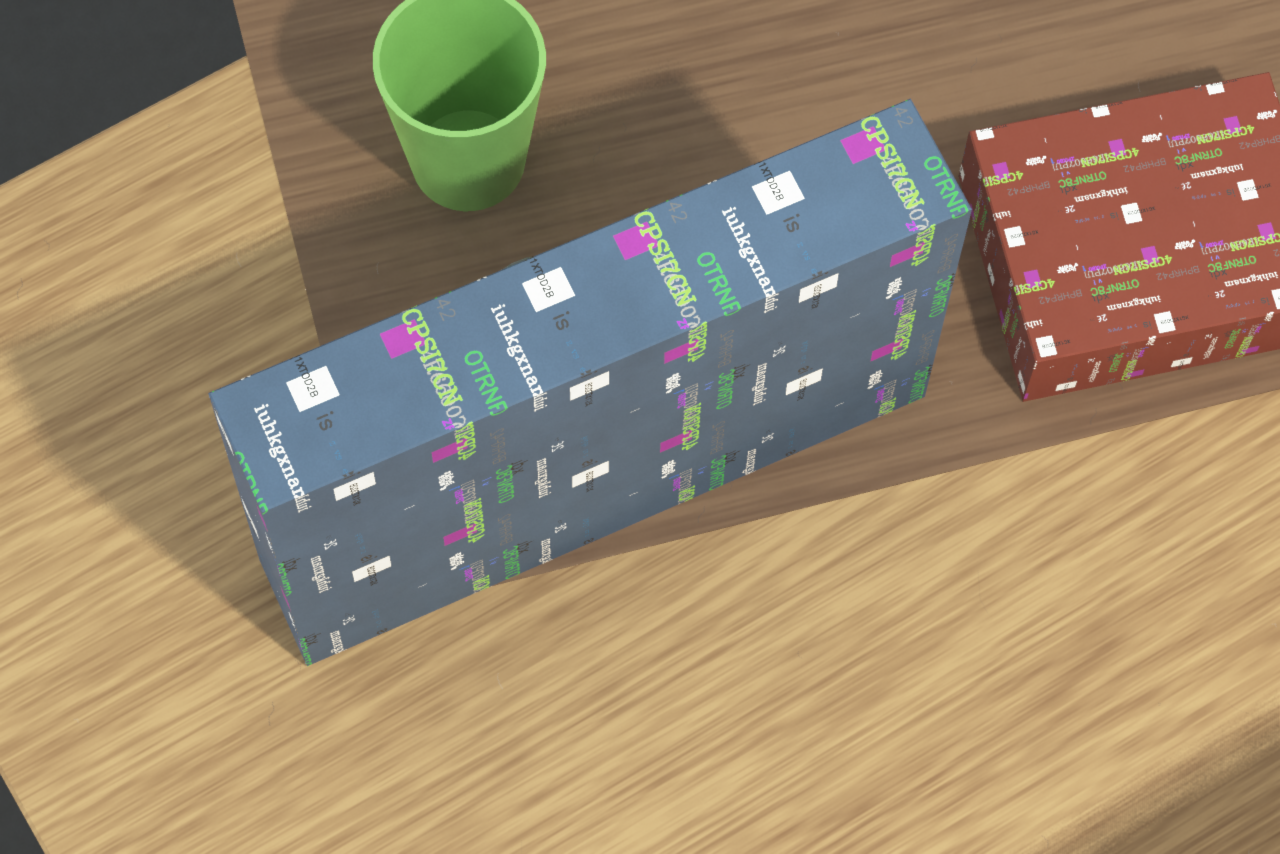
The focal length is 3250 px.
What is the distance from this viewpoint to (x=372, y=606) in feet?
4.626

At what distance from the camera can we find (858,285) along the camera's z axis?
1.323m

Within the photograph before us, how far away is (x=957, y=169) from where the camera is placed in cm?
153.6

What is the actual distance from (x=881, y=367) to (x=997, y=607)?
12.4 cm

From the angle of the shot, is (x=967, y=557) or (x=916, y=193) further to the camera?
(x=967, y=557)

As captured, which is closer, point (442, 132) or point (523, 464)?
point (523, 464)

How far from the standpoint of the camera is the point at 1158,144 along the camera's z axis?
1.487 metres

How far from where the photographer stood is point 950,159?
153.8 cm

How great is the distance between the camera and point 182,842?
1.416 meters

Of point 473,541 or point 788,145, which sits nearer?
point 473,541

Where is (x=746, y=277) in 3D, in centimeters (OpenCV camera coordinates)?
(4.2, -5.9, 129.0)

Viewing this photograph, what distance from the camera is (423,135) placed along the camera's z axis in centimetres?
143.3

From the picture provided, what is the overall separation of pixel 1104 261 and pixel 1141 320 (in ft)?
0.107

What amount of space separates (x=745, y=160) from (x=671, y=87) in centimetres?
5.2

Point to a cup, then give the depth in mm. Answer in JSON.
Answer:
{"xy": [462, 90], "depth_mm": 1524}

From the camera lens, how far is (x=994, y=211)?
4.835ft

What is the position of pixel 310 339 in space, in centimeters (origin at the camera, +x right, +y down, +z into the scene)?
(-15.2, -4.0, 150.2)

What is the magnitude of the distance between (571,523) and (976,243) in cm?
24.6
